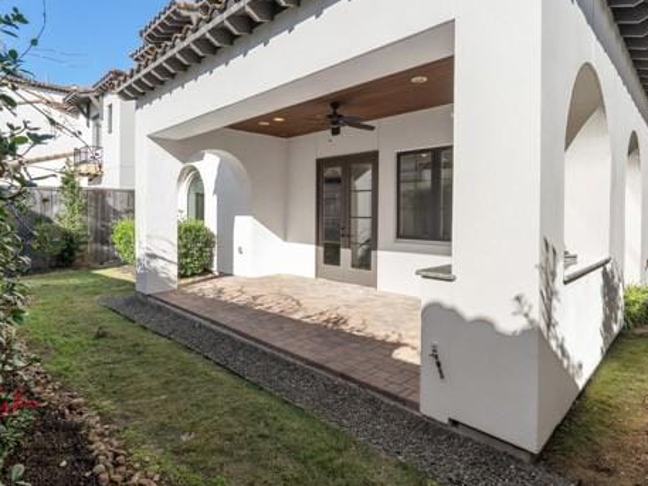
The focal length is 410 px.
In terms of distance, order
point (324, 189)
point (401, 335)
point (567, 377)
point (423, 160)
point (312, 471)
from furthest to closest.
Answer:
1. point (324, 189)
2. point (423, 160)
3. point (401, 335)
4. point (567, 377)
5. point (312, 471)

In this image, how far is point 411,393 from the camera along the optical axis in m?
4.14

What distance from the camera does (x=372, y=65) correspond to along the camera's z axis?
14.2ft

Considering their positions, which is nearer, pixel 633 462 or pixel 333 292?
pixel 633 462

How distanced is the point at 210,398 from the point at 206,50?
4.97 m

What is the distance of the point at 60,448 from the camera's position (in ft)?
11.0

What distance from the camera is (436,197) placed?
322 inches

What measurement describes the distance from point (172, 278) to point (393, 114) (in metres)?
5.96

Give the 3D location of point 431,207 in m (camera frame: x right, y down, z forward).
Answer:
(2.19, -0.73, 8.26)

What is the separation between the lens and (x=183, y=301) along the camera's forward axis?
27.1 ft

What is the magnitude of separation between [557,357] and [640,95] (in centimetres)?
667

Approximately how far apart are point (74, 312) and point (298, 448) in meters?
6.42

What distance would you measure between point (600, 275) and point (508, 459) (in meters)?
2.83

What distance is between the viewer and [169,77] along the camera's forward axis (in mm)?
7529

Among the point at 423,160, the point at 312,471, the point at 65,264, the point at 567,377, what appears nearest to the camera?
the point at 312,471

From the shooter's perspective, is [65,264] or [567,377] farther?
[65,264]

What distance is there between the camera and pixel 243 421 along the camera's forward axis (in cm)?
390

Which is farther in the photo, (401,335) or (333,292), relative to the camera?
(333,292)

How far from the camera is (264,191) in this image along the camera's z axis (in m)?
10.9

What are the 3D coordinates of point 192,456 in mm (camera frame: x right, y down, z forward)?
(-1054, 1708, 3372)

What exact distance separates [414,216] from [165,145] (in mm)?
5438

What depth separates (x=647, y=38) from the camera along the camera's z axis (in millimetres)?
5485

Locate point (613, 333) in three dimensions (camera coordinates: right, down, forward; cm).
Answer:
(410, 128, 579)
